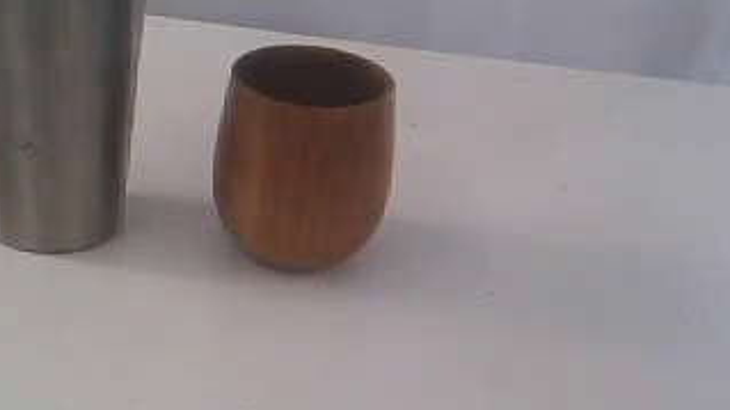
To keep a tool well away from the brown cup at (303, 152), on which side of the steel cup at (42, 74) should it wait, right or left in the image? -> left
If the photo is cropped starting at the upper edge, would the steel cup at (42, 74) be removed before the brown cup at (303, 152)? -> yes
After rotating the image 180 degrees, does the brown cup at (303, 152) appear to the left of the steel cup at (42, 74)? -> yes
